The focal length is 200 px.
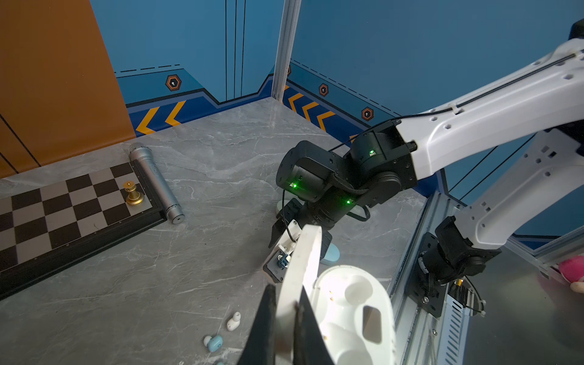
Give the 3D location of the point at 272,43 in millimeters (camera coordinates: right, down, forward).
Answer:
(-45, -495, 799)

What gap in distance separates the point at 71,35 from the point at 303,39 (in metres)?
0.67

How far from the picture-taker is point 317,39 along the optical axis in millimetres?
750

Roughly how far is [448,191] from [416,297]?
0.41 metres

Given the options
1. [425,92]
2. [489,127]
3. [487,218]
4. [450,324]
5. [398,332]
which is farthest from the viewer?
[425,92]

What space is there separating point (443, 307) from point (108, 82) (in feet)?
2.90

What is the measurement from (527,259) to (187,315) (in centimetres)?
85.8

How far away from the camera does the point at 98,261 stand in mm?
354

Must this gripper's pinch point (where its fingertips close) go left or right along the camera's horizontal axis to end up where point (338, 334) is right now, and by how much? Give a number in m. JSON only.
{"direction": "right", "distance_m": 0.026}

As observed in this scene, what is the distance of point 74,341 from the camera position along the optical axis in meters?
0.28

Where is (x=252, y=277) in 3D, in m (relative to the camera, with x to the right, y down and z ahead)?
(-0.061, 0.175, 0.387)

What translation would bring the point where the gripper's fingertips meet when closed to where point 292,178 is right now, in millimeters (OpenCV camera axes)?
(11, -52, 174)

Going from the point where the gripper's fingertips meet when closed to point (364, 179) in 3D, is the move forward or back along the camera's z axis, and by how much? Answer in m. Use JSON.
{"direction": "forward", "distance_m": 0.160}

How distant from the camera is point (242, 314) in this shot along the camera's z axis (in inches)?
13.60

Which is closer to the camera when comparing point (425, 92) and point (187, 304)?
point (187, 304)

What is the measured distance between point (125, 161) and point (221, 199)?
0.26 meters

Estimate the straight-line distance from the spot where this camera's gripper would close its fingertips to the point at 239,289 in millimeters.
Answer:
319

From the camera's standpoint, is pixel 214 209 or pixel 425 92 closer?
pixel 214 209

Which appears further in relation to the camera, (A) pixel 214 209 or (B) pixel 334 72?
(B) pixel 334 72

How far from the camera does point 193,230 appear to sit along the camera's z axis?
1.398 feet

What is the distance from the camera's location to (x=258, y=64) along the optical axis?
802 millimetres

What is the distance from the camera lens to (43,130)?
1.464ft

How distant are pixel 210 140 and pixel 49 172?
1.162 ft

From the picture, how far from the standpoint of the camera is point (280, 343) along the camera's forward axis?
0.07m

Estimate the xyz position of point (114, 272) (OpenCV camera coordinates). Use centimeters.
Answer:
(-28.9, 15.0, 34.8)

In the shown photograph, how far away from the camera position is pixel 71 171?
0.46 metres

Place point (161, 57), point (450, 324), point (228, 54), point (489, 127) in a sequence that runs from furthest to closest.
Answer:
1. point (228, 54)
2. point (161, 57)
3. point (450, 324)
4. point (489, 127)
